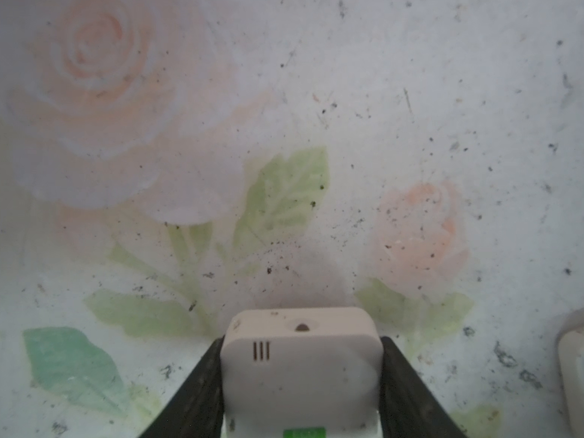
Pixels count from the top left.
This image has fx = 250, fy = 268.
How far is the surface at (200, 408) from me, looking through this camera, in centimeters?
7.1 cm
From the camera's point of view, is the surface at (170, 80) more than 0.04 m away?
yes
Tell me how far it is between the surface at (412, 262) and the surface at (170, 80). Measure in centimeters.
12.5 cm
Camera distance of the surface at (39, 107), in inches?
4.1 in
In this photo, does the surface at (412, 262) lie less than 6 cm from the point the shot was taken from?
no
